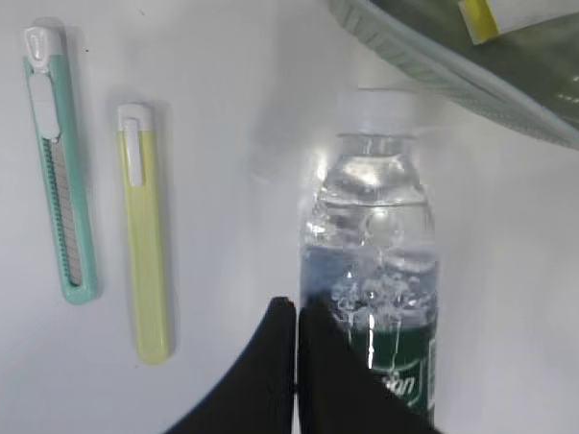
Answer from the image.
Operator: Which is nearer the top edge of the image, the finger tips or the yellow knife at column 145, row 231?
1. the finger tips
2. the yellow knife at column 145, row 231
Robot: 2
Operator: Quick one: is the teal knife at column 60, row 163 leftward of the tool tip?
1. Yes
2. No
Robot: 1
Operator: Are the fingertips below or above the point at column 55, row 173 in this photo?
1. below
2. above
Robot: 1
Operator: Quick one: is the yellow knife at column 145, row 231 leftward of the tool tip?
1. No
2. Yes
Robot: 2
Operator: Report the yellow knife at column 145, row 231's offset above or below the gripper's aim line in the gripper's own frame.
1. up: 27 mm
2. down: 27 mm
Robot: 2
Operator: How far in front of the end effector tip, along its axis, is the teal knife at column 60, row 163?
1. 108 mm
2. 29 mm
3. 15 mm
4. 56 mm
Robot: 1
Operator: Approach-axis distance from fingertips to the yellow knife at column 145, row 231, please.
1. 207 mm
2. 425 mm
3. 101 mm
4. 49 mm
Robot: 3
